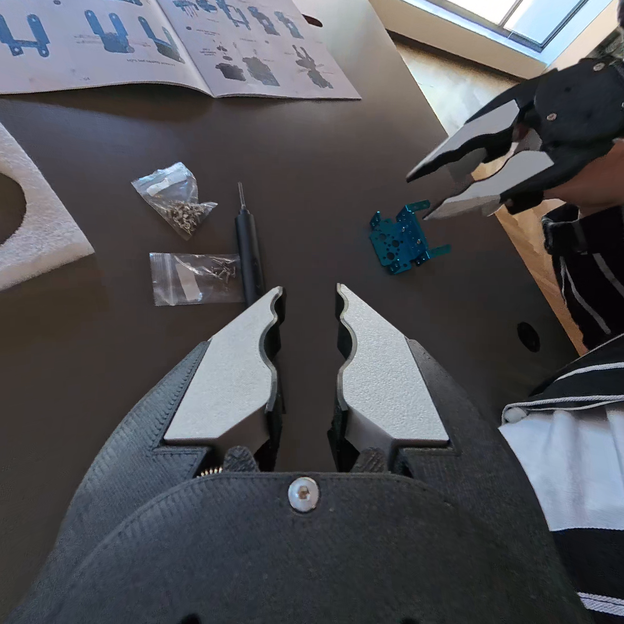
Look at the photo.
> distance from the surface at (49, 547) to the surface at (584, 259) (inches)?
I'd say 18.6 inches.
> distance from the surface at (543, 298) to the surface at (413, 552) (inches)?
I'd say 16.4 inches.
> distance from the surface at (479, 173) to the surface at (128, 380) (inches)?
I'd say 122.5 inches.
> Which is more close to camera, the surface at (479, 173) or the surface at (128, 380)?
The surface at (128, 380).
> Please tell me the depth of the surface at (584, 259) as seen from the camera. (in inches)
Around 11.1 inches.
